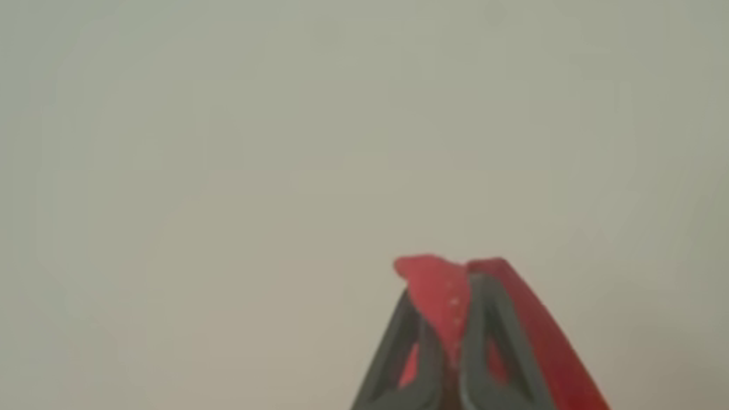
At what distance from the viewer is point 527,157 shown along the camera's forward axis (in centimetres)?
25.8

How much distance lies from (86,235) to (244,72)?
82 mm

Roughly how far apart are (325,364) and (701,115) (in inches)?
6.69

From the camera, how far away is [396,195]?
0.866ft

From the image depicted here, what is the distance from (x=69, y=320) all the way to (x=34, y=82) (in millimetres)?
86

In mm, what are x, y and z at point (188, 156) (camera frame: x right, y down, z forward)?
(-63, -17, 267)

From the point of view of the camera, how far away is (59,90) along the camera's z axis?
0.893 feet

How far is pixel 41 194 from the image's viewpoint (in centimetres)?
27.1

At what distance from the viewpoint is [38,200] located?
0.890ft

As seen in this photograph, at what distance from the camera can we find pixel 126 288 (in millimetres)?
266

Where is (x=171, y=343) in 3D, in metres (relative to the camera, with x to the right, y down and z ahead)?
(-0.070, 0.051, 0.264)

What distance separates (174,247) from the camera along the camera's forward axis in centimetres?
26.6

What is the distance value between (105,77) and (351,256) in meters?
0.107

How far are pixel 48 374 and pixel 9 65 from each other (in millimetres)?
112

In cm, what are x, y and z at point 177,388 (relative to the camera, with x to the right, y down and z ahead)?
(-6.8, 6.8, 26.2)

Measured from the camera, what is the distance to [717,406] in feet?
0.818

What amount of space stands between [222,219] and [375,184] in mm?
57

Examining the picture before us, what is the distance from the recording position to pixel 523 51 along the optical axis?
25.5 centimetres
